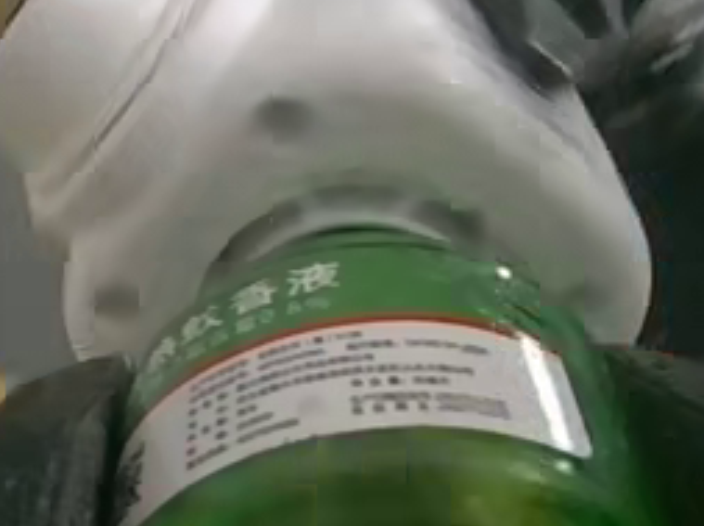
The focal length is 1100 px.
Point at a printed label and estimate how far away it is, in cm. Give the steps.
Pixel: (368, 374)
Edges: (126, 453), (564, 371)
Size in the image = √((564 − 126)² + (453 − 371)²) = 446 px
Actual size ≈ 3.2 cm
Distance from the camera = focal length × actual size ÷ size in the image = 1100 × 3.2 ÷ 446 = 7.9 cm
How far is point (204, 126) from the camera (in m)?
0.105
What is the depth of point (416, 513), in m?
0.069
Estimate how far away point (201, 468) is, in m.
0.072
